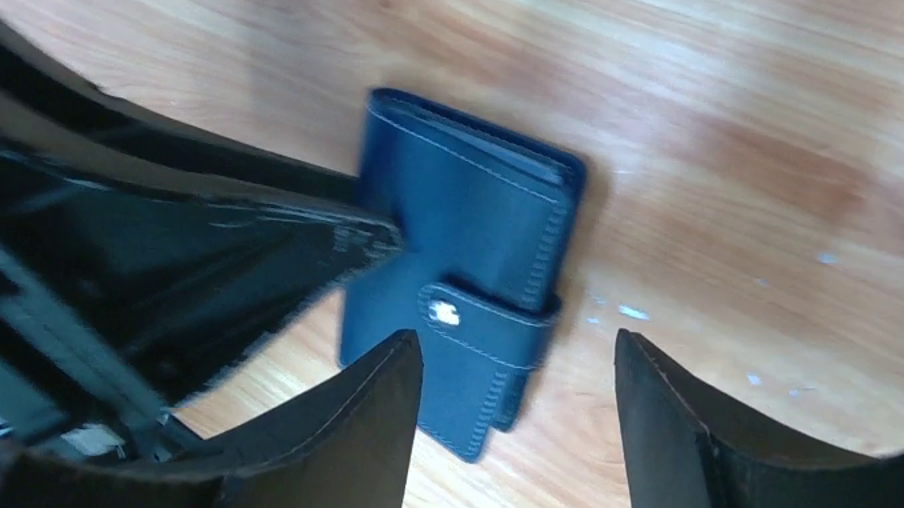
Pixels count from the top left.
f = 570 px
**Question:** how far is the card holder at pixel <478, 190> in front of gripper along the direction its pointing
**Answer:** 4.5 centimeters from the fingertips.

